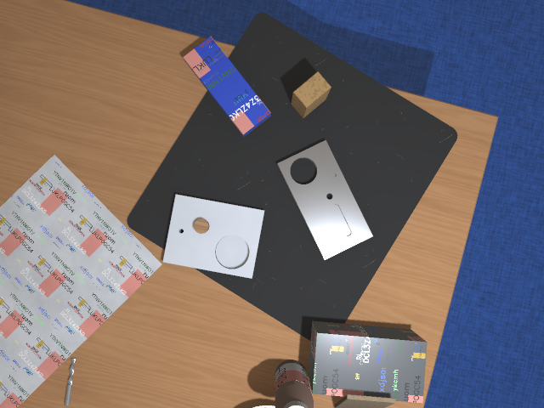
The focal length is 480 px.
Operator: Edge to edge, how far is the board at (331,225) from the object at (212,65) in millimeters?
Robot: about 57 mm
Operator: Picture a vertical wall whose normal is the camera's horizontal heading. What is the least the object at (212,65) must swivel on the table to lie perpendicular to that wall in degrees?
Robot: about 38°
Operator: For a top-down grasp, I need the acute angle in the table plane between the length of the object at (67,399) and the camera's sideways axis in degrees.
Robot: about 83°
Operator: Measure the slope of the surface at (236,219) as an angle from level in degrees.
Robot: about 0°
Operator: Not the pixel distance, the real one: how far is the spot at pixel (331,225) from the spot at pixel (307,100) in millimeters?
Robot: about 166 mm
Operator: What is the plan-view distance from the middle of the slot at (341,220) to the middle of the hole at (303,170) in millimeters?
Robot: about 83 mm
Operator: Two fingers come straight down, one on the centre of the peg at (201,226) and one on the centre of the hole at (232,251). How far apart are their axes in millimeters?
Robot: about 53 mm
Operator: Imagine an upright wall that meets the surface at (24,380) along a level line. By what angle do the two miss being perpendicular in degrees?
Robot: about 0°
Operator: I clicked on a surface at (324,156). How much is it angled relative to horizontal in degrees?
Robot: about 0°
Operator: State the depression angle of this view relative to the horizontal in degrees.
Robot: about 88°
